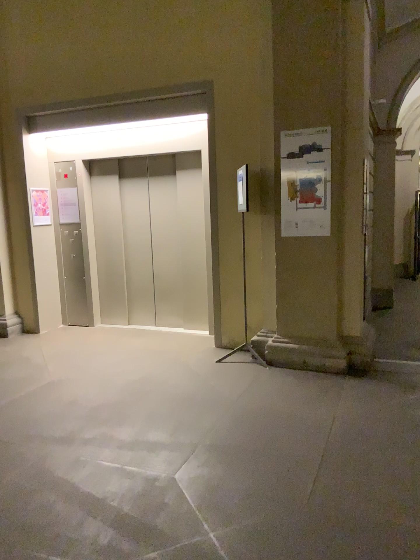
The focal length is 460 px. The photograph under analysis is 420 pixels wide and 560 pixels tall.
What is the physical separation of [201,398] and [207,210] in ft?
6.55

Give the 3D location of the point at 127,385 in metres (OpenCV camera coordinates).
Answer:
(-0.68, 0.92, 3.85)

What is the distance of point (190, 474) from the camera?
252 centimetres

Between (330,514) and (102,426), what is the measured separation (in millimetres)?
1598

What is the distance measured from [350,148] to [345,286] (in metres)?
1.19

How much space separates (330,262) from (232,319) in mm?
1217

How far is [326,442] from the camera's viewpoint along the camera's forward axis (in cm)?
283

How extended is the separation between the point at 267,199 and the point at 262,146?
0.56 meters

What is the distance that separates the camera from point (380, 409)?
3.28 metres

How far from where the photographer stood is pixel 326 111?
3.87 metres

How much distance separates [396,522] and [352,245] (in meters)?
2.45

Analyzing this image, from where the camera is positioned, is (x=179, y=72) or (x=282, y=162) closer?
(x=282, y=162)

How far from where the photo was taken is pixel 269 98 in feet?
14.2

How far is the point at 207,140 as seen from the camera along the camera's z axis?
15.3 feet

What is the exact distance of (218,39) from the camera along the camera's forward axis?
447 cm

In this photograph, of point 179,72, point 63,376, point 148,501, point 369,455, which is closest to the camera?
point 148,501

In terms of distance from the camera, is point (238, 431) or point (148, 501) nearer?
point (148, 501)

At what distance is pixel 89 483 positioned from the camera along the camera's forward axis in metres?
2.47

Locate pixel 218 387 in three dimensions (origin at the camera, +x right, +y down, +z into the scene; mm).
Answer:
(78, 916, 3752)

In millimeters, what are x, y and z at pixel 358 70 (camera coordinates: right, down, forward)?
(1249, -1701, 3877)

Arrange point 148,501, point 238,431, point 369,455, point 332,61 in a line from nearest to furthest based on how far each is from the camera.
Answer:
point 148,501
point 369,455
point 238,431
point 332,61

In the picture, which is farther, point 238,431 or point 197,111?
point 197,111

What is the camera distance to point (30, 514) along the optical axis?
7.28 ft
